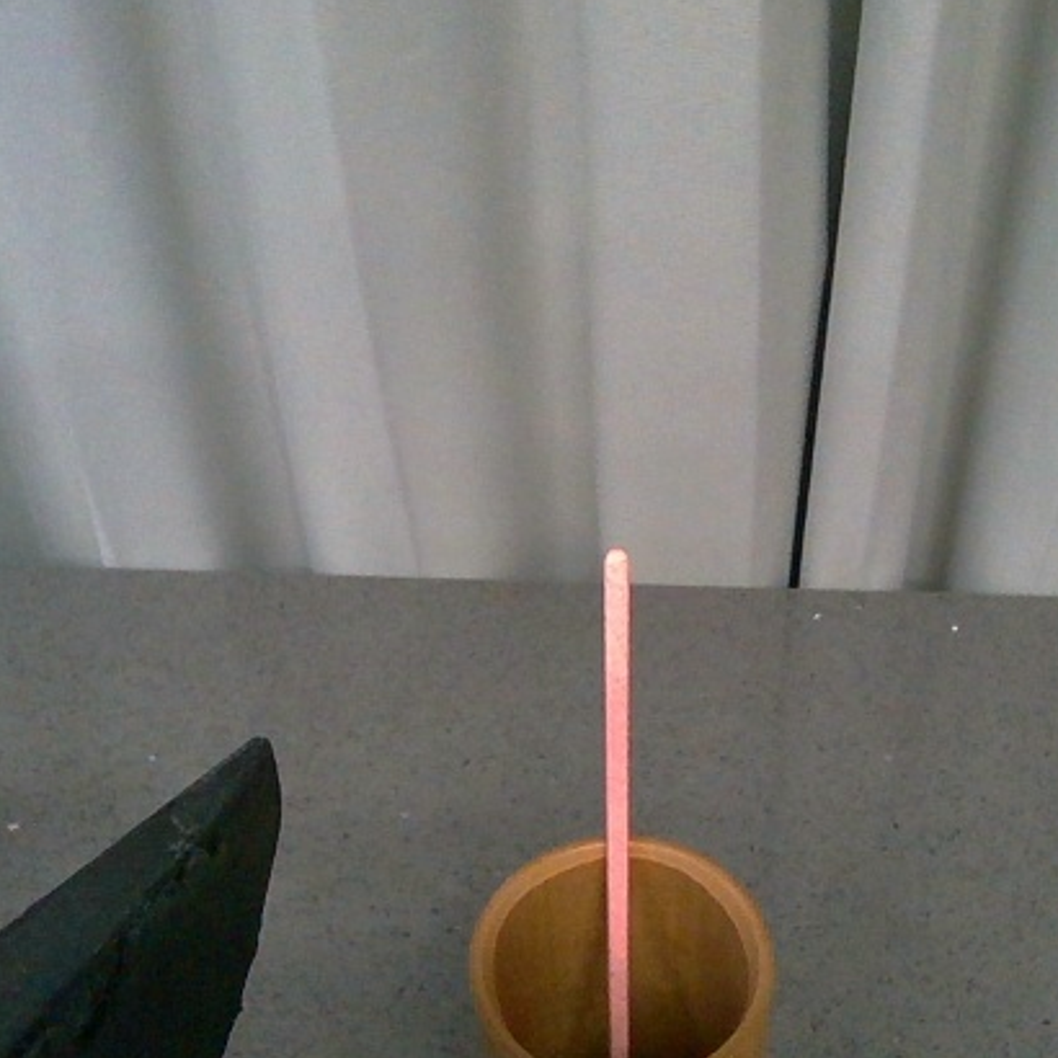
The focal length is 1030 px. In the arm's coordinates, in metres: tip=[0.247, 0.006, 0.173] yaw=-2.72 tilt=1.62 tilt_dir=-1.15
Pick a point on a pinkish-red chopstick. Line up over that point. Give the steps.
Pinkish-red chopstick: pixel (615, 571)
Spot straight below the gripper: below the image
Error right in the image ~ -0.006 m
Error up in the image ~ 0.172 m
Image right, in the arm's axes = (cos(yaw), sin(yaw)) = (cos(-2.72), sin(-2.72)) = (-0.912, -0.409)
Image up, in the arm's axes = (-sin(yaw), cos(yaw)) = (0.409, -0.912)
Move = error right * image right + error up * image up = -0.006 * (-0.912, -0.409) + 0.172 * (0.409, -0.912) = (0.076, -0.154) m
New position = tip + move = (0.247, 0.006) + (0.076, -0.154) = (0.323, -0.148) m
Length of the move = sqrt(0.076**2 + (-0.154)**2) = 0.172 m
Lined up already (within 0.02 m)? 0.172 >= 0.02, so no
